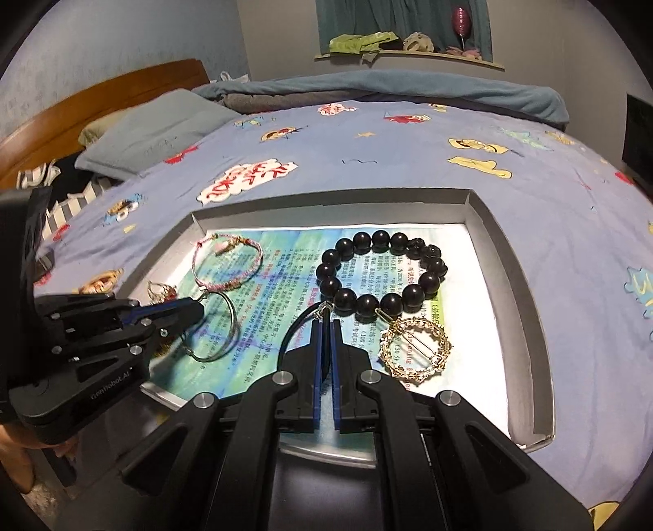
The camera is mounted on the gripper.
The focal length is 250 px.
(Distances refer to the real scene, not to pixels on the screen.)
* **distance the spot at pixel [519, 165] to the spot at pixel [288, 355]:** 44 centimetres
* **est. distance the spot at pixel [283, 120] to the spot at pixel [398, 373]:** 85 centimetres
* **the spot at pixel [288, 355] vs the spot at pixel [361, 139] nearer:** the spot at pixel [288, 355]
* **the spot at pixel [398, 373] camera range:** 12 centimetres
